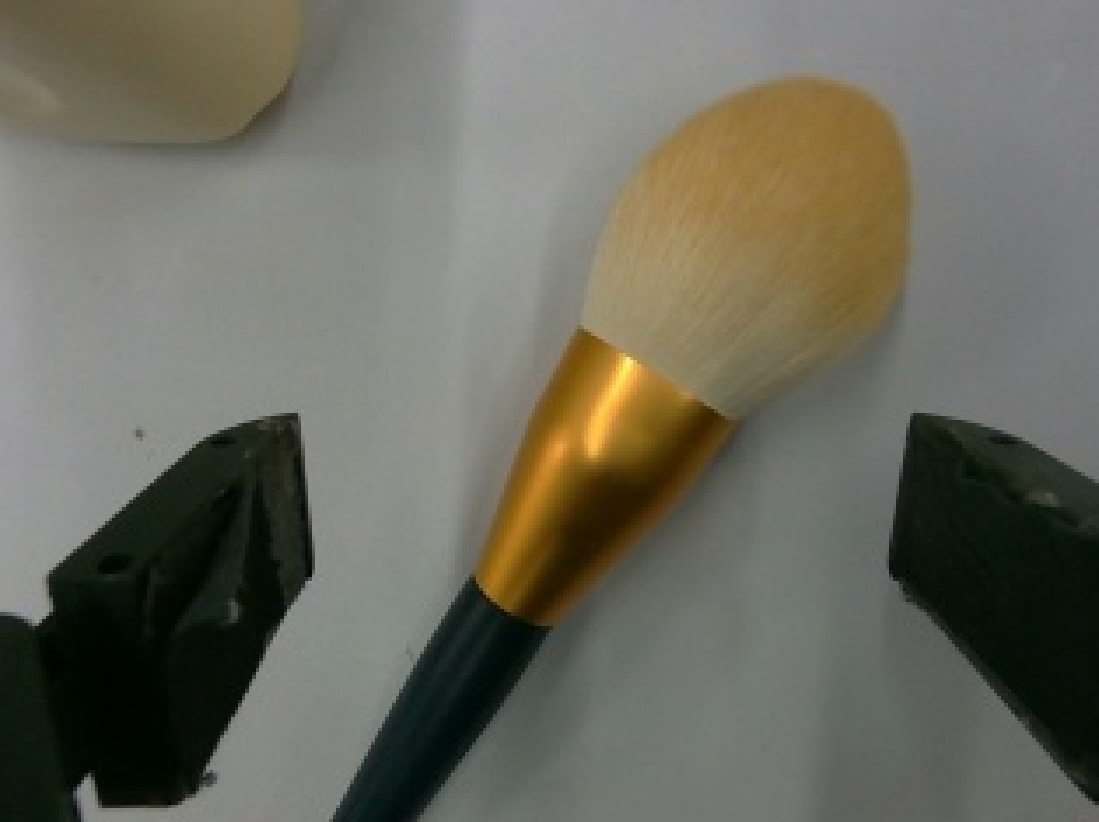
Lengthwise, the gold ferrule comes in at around 4 centimetres.
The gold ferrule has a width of 2 centimetres.
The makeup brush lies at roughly 11 centimetres from the camera.
